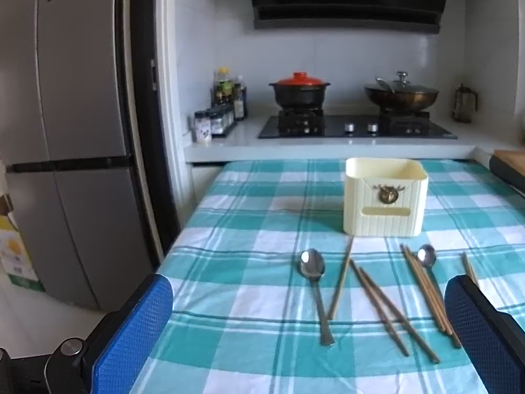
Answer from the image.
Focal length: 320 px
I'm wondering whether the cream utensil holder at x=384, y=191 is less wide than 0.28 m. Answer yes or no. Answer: Yes
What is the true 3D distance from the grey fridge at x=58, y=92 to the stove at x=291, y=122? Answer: Best guess: 0.94 m.
